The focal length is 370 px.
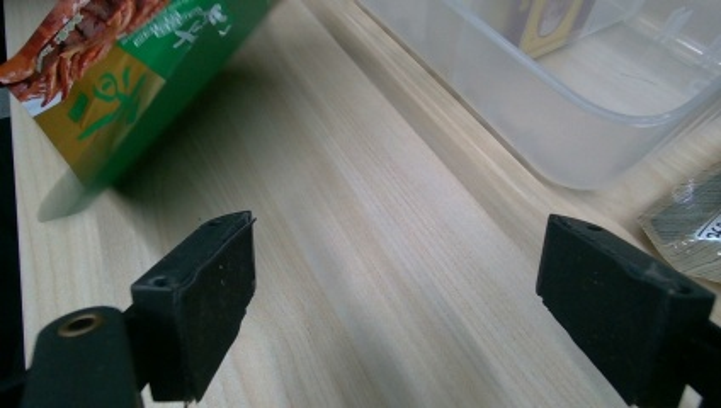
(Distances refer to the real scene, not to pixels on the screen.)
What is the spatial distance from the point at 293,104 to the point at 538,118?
0.123 m

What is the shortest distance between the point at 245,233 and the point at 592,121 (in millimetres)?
115

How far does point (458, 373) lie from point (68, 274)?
163 mm

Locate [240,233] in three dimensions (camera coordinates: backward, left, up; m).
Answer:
(-0.084, 0.027, -0.007)

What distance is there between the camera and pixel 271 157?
183 millimetres

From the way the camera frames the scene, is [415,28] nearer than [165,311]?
No

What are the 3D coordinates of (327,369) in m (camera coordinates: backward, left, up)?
(-0.129, 0.011, -0.058)

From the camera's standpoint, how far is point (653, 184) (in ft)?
0.531

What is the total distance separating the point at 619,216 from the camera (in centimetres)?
15.4

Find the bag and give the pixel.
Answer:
(128, 70)

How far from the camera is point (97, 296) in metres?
0.150

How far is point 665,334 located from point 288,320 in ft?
0.368

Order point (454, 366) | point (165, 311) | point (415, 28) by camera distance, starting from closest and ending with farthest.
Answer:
point (165, 311) < point (454, 366) < point (415, 28)

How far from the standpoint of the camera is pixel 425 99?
0.645ft

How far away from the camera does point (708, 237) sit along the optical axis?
0.140 meters

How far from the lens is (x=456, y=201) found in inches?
6.38

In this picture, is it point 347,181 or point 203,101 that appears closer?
point 347,181

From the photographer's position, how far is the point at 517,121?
0.158m
